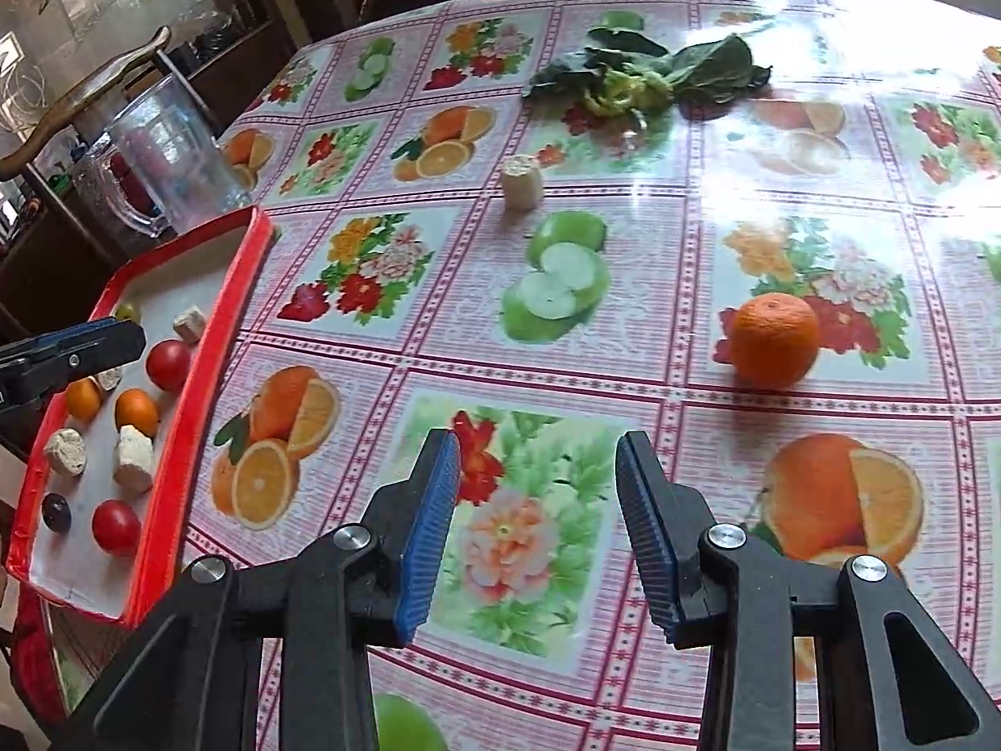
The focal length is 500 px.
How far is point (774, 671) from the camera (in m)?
0.046
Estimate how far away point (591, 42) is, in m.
0.367
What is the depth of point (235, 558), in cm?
17.7
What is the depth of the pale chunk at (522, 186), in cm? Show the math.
Physical size: about 3.3 cm
Opposite edges: (515, 155), (528, 212)
Size in the image = sqrt((528 - 515)^2 + (212 - 155)^2) = 58 px
Distance = focal length * physical size / size in the image = 500 * 3.3 / 58 = 28.4 cm
